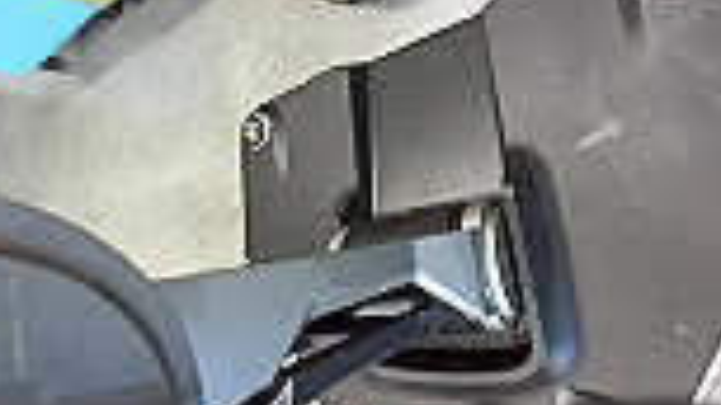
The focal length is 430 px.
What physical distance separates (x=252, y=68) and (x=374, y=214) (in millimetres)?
670

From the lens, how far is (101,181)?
1.465 m

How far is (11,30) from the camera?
1295 millimetres

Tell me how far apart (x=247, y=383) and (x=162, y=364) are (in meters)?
0.057

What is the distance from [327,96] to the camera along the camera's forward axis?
605 mm

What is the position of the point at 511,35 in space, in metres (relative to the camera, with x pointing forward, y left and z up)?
(0.449, -0.160, 0.178)

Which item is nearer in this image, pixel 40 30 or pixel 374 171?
pixel 374 171

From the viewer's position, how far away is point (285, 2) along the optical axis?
997mm

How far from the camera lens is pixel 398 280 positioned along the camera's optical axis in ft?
0.913

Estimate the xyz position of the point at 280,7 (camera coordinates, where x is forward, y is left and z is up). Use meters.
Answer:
(1.005, 0.188, 0.462)

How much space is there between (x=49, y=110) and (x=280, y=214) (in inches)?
62.18

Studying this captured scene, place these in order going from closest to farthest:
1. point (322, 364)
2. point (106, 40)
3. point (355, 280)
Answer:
point (322, 364)
point (355, 280)
point (106, 40)

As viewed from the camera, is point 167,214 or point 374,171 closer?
point 374,171

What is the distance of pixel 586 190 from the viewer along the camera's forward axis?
386mm

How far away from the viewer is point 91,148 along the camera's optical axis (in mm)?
1505

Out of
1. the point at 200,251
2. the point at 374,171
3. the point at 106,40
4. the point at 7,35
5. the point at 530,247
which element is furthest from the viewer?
the point at 106,40

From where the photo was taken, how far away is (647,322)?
34.8 cm

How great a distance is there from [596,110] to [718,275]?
169mm

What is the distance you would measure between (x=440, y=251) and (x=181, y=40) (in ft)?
3.895

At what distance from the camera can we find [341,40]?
0.904 meters

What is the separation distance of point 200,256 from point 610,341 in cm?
103.9

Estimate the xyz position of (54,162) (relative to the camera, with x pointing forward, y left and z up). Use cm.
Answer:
(166.8, 119.0, 15.6)

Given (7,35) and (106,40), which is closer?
(7,35)
